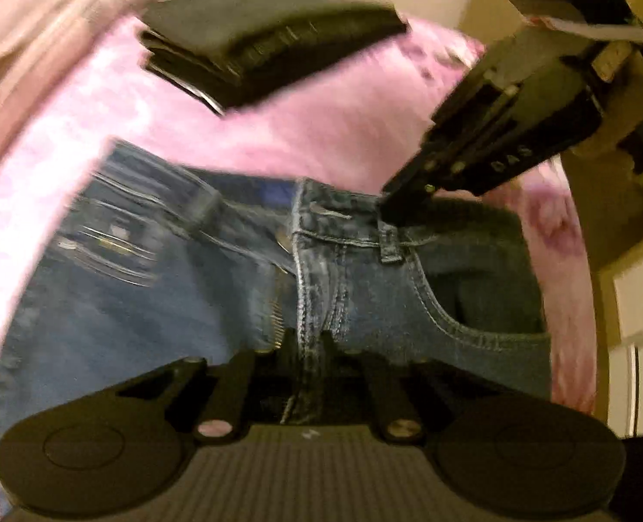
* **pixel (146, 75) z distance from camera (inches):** 13
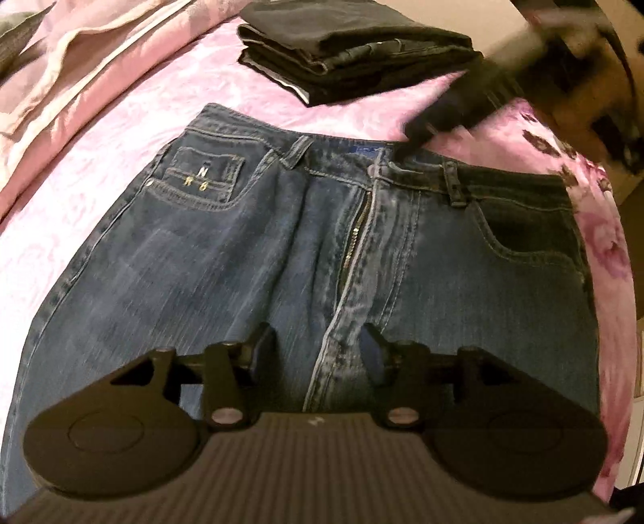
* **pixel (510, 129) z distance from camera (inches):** 12
